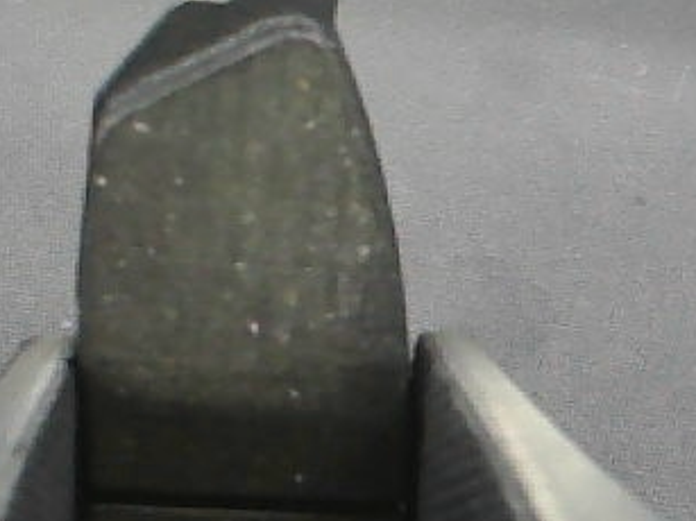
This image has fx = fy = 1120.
### Need to know if the surface at 128,1 is further from the camera than the surface at 37,313. Return a boolean.
true

### I want to know how far the surface at 586,361 is from the surface at 264,286.
The distance is about 33.7 centimetres.

### Estimate the distance that separates the surface at 137,465 and the surface at 422,200.
It's about 38.2 centimetres.

### Seen from the camera, which is farther off, the surface at 264,286 or the surface at 422,200?
The surface at 422,200, it's more distant.

### How far is the surface at 23,55 to the surface at 37,313?
approx 17.5 centimetres

### I'd like the distance from the camera to the surface at 586,361.
Roughly 44.0 centimetres from the viewpoint.

### Camera-to-surface at 23,55 range?
54.9 centimetres or so.

### i need the depth for the surface at 137,465
Approximately 12.0 centimetres.

